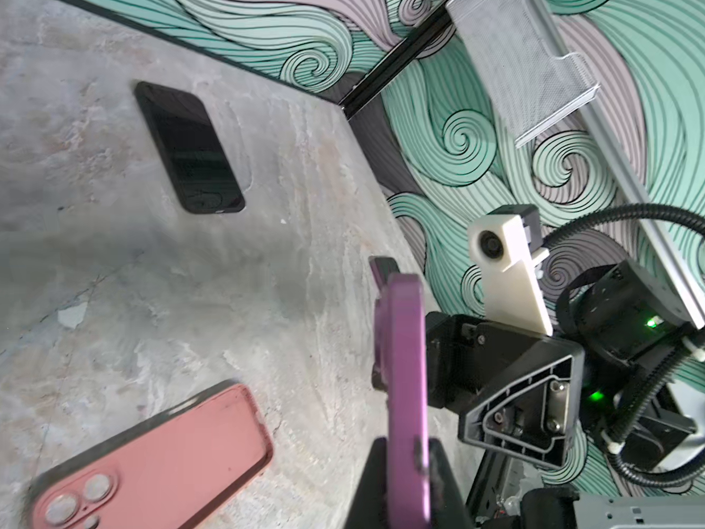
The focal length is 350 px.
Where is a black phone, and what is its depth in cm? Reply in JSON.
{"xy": [197, 166], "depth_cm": 39.7}
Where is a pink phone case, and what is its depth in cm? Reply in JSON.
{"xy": [148, 484], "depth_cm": 25.0}
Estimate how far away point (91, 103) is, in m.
0.34
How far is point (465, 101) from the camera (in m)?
0.75
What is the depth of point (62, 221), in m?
0.28
